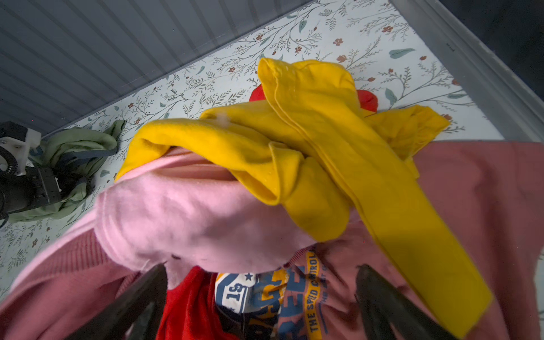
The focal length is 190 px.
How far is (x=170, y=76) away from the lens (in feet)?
1.601

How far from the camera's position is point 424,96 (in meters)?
0.249

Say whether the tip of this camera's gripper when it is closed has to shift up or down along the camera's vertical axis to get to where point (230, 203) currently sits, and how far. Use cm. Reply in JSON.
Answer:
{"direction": "up", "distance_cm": 2.9}

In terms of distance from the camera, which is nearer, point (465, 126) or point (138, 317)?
point (138, 317)

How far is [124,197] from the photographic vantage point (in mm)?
115

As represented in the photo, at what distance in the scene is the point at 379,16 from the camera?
1.066 feet

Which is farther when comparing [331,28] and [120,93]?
[120,93]

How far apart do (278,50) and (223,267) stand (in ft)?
1.256

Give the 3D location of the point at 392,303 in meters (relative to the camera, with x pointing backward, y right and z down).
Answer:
(-0.066, 0.045, 0.045)

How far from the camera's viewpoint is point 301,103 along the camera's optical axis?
152 millimetres

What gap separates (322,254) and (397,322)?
0.500 feet

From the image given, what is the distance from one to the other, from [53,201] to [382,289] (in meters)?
0.495

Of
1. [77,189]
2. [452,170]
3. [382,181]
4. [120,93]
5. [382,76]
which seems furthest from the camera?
[120,93]

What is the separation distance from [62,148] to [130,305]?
49.2cm

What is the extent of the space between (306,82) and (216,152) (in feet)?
0.341

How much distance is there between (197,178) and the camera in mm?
123

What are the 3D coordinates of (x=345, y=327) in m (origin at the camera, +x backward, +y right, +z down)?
(-0.176, 0.077, 0.140)

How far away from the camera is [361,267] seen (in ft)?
0.288

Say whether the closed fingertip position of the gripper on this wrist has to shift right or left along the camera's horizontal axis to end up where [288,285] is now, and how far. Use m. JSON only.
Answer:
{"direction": "right", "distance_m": 0.027}

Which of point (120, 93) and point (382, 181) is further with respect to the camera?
point (120, 93)

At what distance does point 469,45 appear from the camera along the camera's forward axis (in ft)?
0.925

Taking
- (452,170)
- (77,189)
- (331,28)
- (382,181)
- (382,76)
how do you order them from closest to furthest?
(382,181) → (452,170) → (382,76) → (331,28) → (77,189)

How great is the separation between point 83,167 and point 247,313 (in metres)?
0.491

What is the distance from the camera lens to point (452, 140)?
0.725 ft

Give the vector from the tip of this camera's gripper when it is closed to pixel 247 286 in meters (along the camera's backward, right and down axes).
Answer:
(-0.082, -0.013, 0.054)

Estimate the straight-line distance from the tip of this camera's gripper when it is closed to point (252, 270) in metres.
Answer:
0.051

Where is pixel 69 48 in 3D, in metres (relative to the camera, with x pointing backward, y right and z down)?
(-0.451, -0.457, -0.262)
